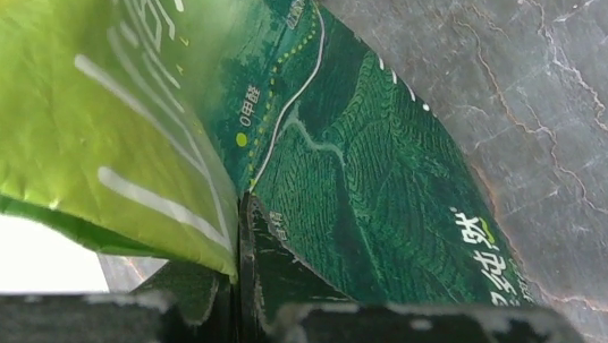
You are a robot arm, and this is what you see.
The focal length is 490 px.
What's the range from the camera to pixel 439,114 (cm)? 29.0
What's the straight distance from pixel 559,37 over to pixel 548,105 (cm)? 3.3
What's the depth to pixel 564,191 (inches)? 10.3
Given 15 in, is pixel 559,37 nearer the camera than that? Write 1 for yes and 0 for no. 1
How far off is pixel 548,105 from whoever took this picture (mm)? 255
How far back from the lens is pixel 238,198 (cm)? 14.1
